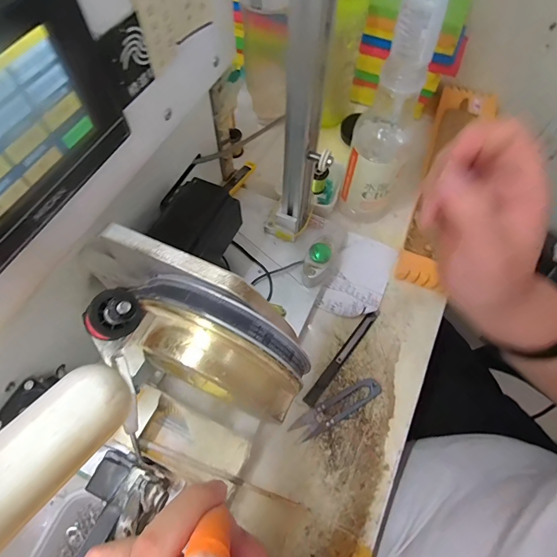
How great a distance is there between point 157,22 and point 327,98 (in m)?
0.329

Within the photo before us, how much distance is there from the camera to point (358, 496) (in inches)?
12.94

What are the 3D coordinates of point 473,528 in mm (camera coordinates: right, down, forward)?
(170, 217, 316)

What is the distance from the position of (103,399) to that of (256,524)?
0.273m

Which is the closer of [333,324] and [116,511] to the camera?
[116,511]

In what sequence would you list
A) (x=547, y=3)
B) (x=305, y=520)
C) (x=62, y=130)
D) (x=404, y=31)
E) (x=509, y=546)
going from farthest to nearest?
1. (x=547, y=3)
2. (x=305, y=520)
3. (x=404, y=31)
4. (x=509, y=546)
5. (x=62, y=130)

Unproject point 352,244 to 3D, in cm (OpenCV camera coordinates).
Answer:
(9.1, -4.1, 44.6)

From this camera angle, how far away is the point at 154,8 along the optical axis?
0.201m

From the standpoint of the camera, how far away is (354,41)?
432 mm

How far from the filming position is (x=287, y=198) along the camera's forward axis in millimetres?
378

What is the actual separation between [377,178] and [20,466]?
1.262 ft

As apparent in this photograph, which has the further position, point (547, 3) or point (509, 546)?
point (547, 3)

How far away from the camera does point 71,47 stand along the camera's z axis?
0.167 meters

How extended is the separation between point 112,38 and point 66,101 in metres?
0.043

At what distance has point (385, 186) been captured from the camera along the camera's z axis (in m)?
0.406

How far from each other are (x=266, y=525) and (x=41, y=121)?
1.119 feet

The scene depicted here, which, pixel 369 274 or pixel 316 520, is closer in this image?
pixel 316 520

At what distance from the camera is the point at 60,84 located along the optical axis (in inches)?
6.69

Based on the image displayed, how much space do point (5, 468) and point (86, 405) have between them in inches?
0.92

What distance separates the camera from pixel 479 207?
22.1 centimetres

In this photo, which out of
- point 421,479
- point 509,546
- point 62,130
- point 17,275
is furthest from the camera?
point 421,479

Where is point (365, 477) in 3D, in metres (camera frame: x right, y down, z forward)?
(0.080, 0.183, 0.336)

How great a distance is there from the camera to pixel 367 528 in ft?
1.045
